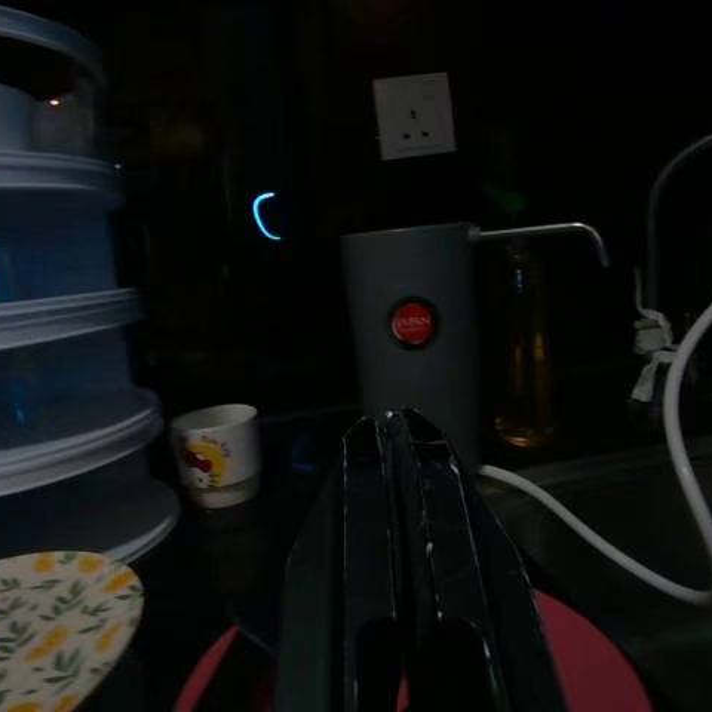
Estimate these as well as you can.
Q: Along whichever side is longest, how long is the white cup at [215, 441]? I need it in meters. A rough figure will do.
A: ~0.10 meters
